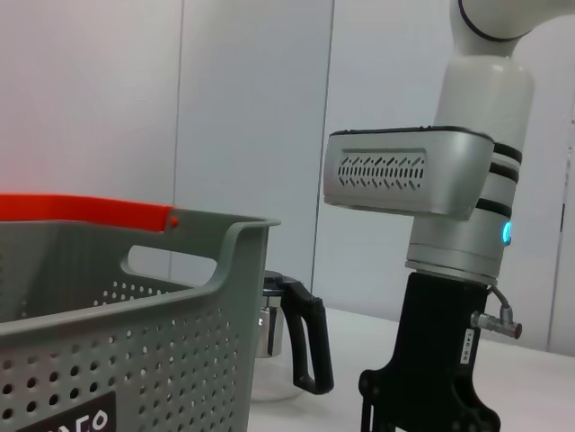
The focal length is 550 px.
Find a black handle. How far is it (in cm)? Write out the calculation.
Pixel: (300, 305)
Edge pixels: (299, 283), (317, 394)
Size in the image = √((317 - 299)² + (394 - 283)²) = 112 px
True size ≈ 10.7 cm
Depth = focal length · true size / size in the image = 550 · 10.7 / 112 = 52.5 cm
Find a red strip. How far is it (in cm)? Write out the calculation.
Pixel: (16, 207)
Edge pixels: (84, 222), (86, 197)
Size in the image = √((86 - 84)² + (222 - 197)²) = 25 px
True size ≈ 2.2 cm
Depth = focal length · true size / size in the image = 550 · 2.2 / 25 = 48.4 cm
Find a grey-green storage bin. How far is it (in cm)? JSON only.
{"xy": [110, 348], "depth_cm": 26.2}
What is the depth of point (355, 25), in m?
0.935
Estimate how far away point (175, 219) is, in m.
0.457
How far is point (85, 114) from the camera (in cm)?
54.3
